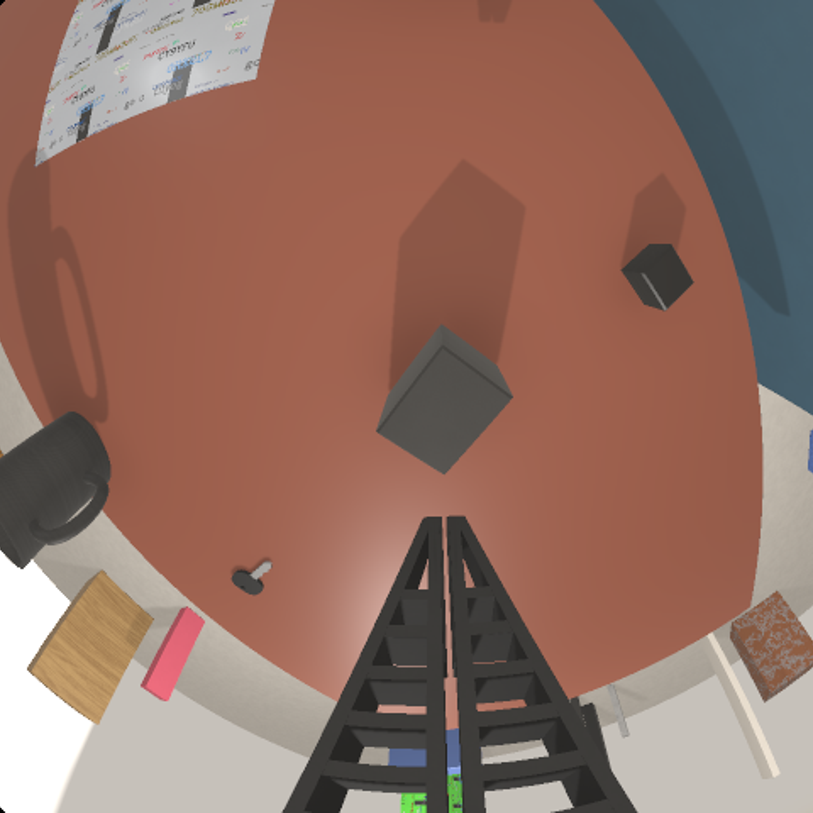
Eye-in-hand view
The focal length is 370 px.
What side-to-side motion aligns the claw with the key located at (x=251, y=578)? Reply in plain English.
14.5 centimetres left.
Is the block located at (x=658, y=275) inside 7 centimetres of the manipulator's finger tips?
no
The mug located at (x=49, y=486), left or right of the fingertips, and how much? Reply in plain English.
Best guess: 25.4 centimetres left.
to reach the block located at (x=444, y=400) the gripper should move how much each direction in its frame
Reply in plain English.
It needs 0.2 centimetres right, 1.1 centimetres up and 5.7 centimetres forward.
What depth would a depth sensor at the camera report for the surface at (x=502, y=530)? Reply in plain English.
It's about 22.0 centimetres away.
If the gripper moves 2 centimetres in the direction it points, is it still short of the mug located at (x=49, y=486), or not?
yes
